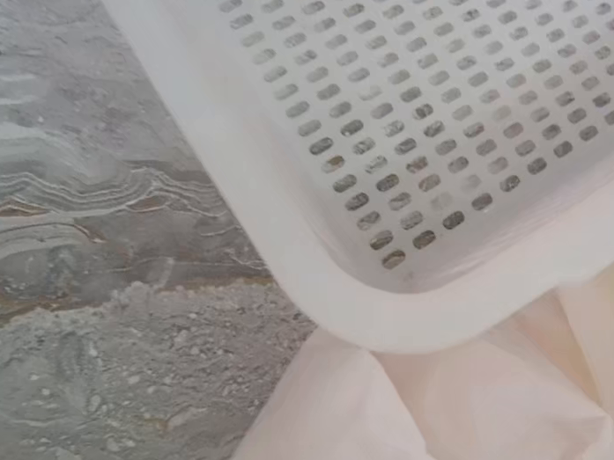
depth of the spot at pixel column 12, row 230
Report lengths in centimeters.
27.0 cm
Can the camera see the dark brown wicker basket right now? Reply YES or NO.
NO
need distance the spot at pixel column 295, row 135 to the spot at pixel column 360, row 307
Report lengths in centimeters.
14.1 cm
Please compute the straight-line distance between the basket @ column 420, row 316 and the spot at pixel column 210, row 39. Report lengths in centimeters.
18.9 cm
